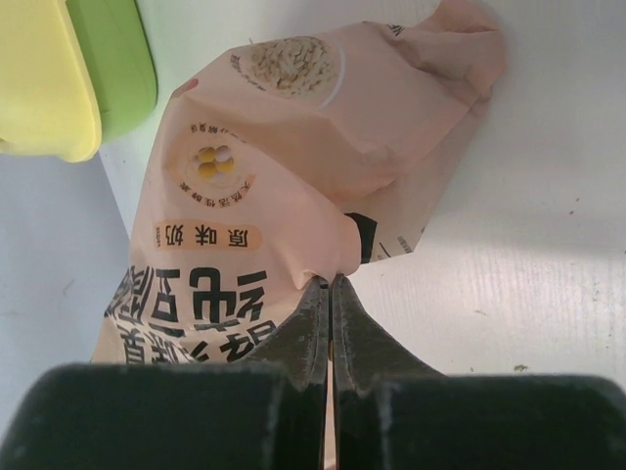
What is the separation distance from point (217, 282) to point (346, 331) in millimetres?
61

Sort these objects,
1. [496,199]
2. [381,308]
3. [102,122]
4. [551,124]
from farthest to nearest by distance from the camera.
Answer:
[102,122] → [381,308] → [496,199] → [551,124]

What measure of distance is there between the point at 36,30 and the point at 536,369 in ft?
1.54

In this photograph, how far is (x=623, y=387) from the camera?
0.613 ft

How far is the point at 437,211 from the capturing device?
23.5 cm

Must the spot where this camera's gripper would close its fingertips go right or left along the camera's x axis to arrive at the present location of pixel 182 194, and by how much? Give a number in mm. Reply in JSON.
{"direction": "left", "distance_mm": 49}

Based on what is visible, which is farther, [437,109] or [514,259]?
[514,259]

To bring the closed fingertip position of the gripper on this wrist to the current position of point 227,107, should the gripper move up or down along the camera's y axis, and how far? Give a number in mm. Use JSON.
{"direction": "up", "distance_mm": 59}

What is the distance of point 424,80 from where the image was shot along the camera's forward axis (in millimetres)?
176

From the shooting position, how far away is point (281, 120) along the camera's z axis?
14.7cm

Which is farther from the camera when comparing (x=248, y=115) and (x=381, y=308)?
(x=381, y=308)

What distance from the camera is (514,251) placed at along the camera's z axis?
20.7cm

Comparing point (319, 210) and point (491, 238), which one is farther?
point (491, 238)

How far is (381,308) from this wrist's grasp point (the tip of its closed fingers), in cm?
16.5

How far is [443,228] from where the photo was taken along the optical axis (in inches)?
9.30

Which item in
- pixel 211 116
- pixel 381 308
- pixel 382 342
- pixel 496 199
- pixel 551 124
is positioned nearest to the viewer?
pixel 382 342

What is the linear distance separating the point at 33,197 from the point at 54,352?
0.950ft

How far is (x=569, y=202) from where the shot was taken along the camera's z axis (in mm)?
179

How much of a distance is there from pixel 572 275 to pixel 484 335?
2.69 inches

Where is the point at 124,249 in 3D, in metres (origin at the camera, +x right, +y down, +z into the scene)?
(-0.377, 0.028, 0.869)

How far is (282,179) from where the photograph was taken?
0.14 meters

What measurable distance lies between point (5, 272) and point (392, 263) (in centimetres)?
75.4

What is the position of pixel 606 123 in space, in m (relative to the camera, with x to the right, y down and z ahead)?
(0.115, -0.044, 0.158)

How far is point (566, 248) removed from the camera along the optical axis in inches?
7.33

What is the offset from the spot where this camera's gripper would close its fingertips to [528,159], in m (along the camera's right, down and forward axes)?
(0.091, -0.051, 0.037)

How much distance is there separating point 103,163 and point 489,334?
72.6cm

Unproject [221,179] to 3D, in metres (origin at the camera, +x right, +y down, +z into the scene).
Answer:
(-0.030, -0.018, 0.141)
